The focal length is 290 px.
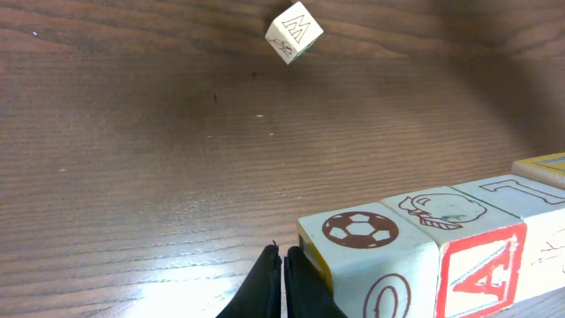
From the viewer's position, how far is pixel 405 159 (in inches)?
11.01

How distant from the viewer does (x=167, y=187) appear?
0.701ft

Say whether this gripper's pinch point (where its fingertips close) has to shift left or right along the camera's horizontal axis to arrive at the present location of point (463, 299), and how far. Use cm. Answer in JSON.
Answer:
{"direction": "right", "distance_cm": 5.4}

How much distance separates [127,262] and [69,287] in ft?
0.124

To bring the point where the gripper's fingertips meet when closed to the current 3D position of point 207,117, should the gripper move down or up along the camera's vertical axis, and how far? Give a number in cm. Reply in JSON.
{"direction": "up", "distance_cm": 6.7}

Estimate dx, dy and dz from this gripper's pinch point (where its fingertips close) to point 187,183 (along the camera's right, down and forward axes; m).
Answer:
(-0.073, -0.016, 0.123)

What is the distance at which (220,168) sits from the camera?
0.226 metres

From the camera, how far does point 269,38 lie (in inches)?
9.35

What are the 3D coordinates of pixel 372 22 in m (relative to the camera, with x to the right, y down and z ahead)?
(0.086, -0.134, 0.278)

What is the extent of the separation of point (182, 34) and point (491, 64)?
0.331 meters

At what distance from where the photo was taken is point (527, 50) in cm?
34.2

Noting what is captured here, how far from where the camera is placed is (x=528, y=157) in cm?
33.2

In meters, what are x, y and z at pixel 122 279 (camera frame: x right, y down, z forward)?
(-0.115, 0.085, 0.201)

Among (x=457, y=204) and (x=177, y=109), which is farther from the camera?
(x=177, y=109)

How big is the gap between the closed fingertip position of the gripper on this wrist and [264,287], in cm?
3.0

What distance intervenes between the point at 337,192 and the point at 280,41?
13.5 centimetres

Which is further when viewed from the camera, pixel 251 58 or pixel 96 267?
pixel 251 58

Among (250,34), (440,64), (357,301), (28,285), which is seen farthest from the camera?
(440,64)

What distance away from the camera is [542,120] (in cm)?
34.3

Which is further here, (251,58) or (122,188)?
(251,58)

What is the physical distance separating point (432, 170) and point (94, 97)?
30.3 cm

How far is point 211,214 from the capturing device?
0.222 m

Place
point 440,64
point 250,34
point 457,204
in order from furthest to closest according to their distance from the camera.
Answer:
point 440,64
point 250,34
point 457,204

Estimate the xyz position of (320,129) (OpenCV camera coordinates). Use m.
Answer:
(0.032, -0.027, 0.254)

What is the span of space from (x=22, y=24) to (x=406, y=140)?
319mm

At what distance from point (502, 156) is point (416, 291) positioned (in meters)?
0.323

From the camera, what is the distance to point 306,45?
0.729 feet
